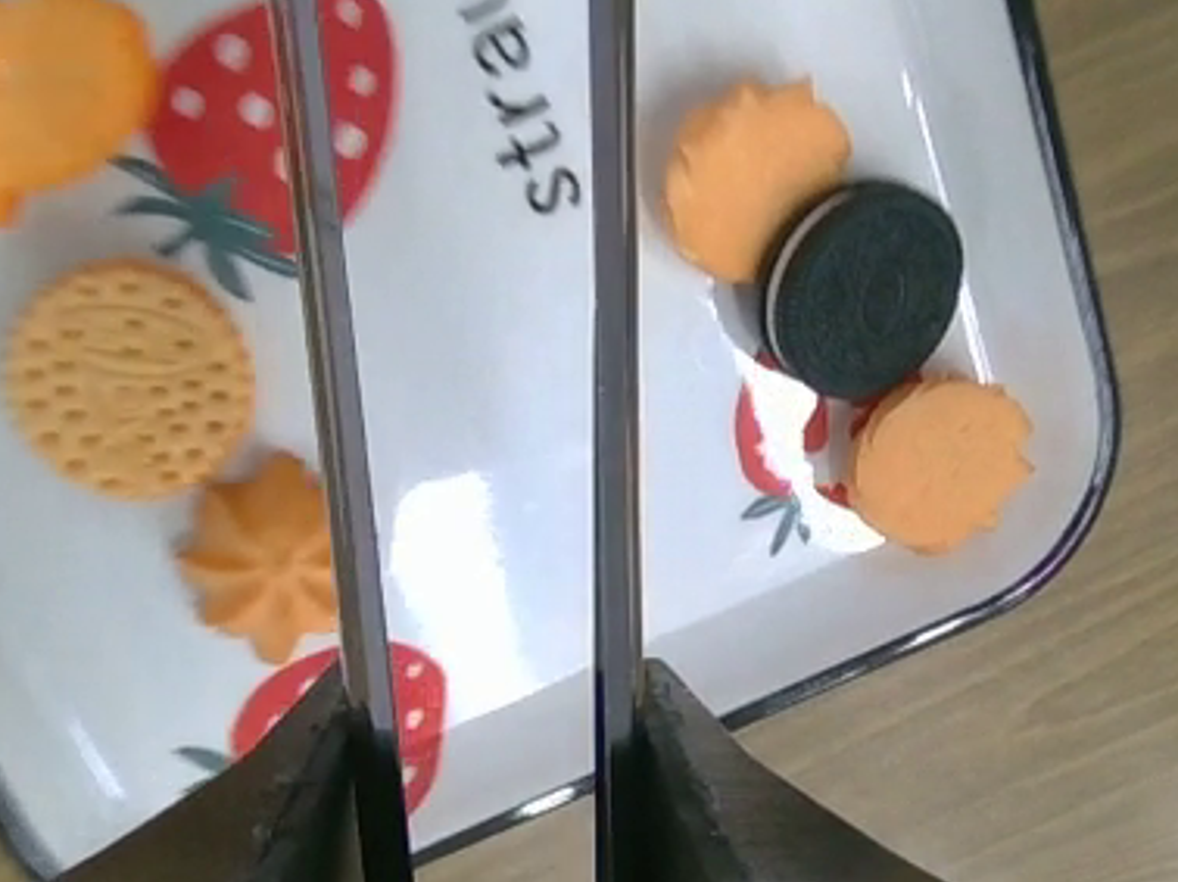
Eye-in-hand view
If a hook dragged the black cookie at (861, 285) horizontally until it lined up with the picture's centre, would it move left or right?
left

Mirror this picture across its vertical midline: is the black cookie at (861, 285) now left or right of centre?
left

